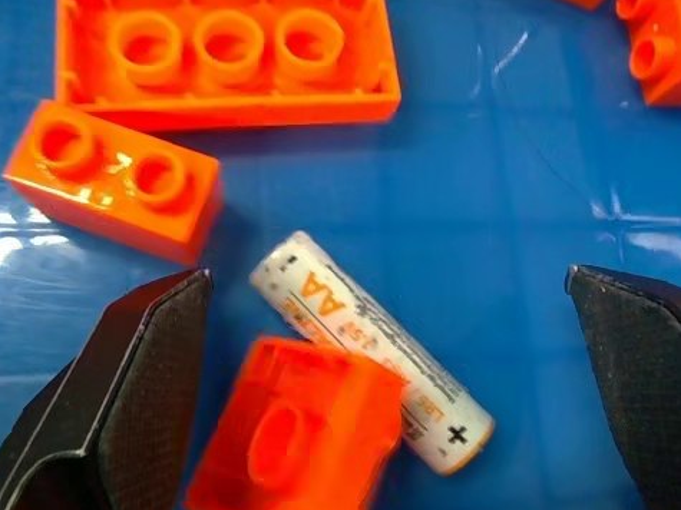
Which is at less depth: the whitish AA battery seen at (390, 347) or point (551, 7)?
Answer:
the whitish AA battery seen at (390, 347)
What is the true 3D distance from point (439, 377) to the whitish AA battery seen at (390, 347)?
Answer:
around 1.0cm
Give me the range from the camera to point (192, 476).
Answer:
around 10.0cm
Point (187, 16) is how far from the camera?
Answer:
around 11.3cm
